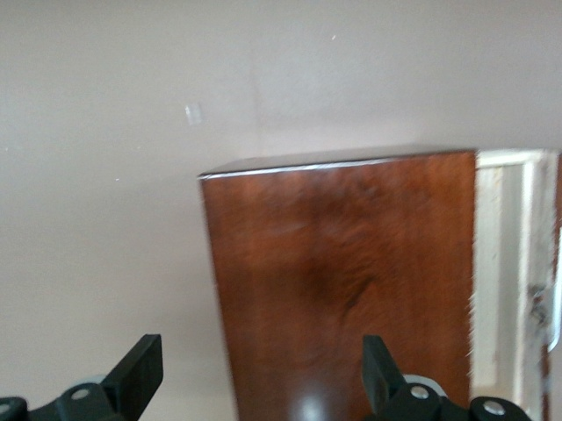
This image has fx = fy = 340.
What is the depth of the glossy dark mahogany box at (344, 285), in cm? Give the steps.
True size ~ 25.1 cm
Edge pixels: (218, 297), (471, 275)
Size in the image = sqrt((471 - 218)**2 + (297 - 275)**2) = 254 px
Depth = focal length * true size / size in the image = 340 * 25.1 / 254 = 33.6 cm
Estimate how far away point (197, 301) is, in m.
0.582
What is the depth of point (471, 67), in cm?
47.8
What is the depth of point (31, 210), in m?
0.562
